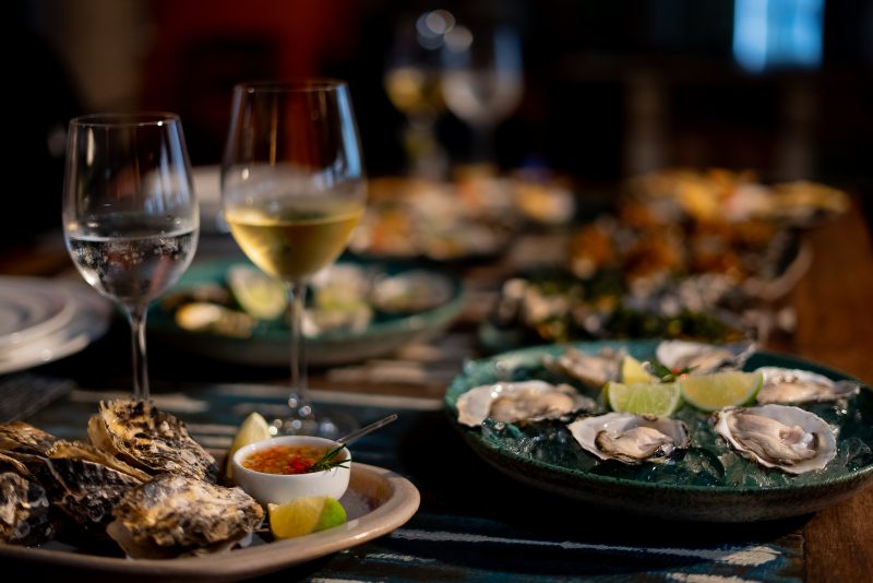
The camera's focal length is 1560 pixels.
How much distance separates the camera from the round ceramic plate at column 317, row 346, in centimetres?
116.5 centimetres

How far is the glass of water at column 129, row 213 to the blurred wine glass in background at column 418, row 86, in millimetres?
1040 millimetres

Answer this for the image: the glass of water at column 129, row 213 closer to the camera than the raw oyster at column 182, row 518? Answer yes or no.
No

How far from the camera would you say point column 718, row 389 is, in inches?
37.7 inches

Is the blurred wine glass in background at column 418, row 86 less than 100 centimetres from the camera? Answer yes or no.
No

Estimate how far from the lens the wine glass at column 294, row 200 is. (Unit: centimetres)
108.1 centimetres

